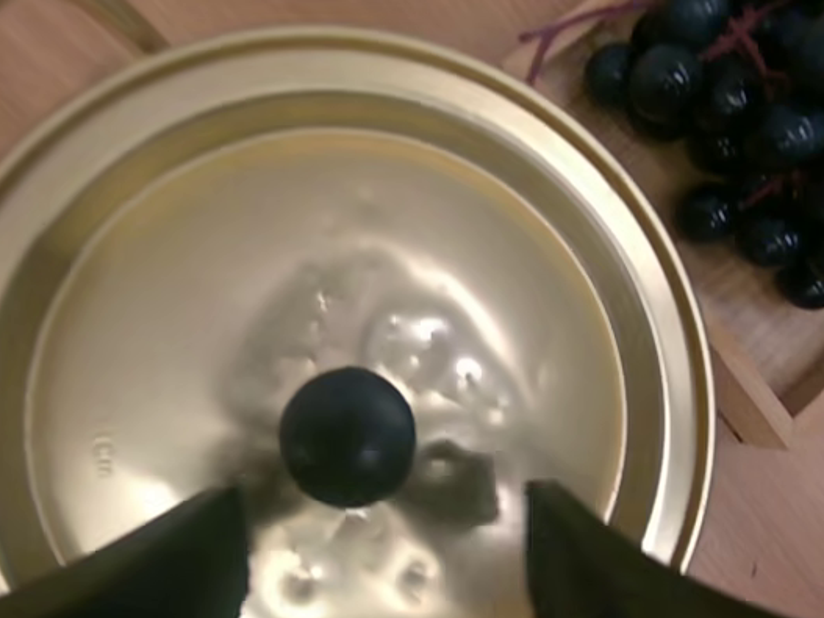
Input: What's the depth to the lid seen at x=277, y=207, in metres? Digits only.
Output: 0.133
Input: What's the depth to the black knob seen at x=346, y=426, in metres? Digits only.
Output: 0.117
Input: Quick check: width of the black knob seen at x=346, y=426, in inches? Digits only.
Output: 1.1
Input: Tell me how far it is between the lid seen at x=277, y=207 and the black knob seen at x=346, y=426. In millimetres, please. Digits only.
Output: 52
